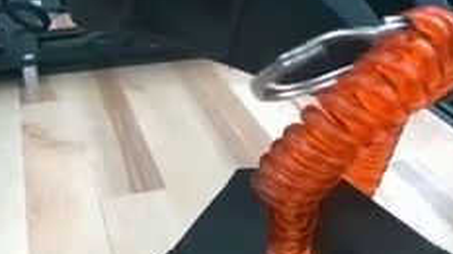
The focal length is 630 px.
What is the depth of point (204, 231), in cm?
8.0
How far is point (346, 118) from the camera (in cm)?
9.3
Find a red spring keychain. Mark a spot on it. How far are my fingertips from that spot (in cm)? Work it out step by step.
Where the fingertips would meet: at (291, 202), depth ~ 11.0 cm
Red spring keychain: at (338, 143), depth ~ 9.3 cm
Ahead = object depth - fingertip depth = 9.3 - 11.0 = -1.7 cm
Right of the fingertips ~ 0.5 cm
Down from the fingertips ~ -1.2 cm
Total distance = sqrt(ahead**2 + right**2 + down**2) = sqrt((-1.7)**2 + 0.5**2 + (-1.2)**2) = 2.1 cm
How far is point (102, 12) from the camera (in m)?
0.139
